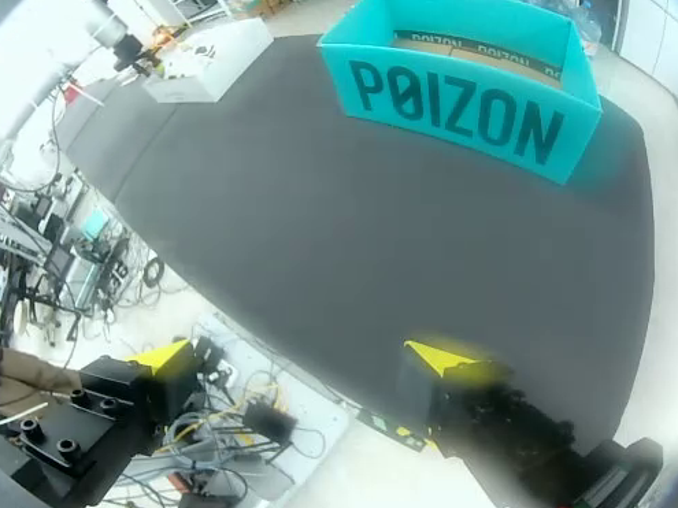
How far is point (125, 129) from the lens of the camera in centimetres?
80.6

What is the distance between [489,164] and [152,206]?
0.685 meters

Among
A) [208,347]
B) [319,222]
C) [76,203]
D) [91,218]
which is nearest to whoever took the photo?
[319,222]

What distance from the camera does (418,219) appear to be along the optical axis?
38.6 cm

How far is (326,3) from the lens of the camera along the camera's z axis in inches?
88.09

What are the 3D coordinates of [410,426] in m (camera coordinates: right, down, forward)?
(0.093, 0.208, 0.300)

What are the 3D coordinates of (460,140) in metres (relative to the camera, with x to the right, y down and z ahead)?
(0.193, -0.171, 0.394)

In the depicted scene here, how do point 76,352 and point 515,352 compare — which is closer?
point 515,352

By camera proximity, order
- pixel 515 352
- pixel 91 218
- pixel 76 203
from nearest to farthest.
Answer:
pixel 515 352
pixel 91 218
pixel 76 203

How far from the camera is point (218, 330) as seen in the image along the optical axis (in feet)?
3.724

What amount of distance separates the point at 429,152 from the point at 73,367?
2770 millimetres

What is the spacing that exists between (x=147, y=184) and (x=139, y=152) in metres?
0.193

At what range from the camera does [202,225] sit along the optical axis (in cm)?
49.1

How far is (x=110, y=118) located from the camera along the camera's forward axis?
0.947 m

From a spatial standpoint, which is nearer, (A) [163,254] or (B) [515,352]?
(B) [515,352]

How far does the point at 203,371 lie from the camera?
41.58 inches

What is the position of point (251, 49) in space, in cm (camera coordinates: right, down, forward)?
(-23.1, -58.1, 64.5)

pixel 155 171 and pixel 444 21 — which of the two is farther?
pixel 155 171

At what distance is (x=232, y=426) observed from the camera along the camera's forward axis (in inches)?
37.36

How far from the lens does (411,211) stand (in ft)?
1.288

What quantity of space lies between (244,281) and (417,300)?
10.01 inches

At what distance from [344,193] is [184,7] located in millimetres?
5753

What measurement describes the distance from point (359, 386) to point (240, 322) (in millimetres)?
197
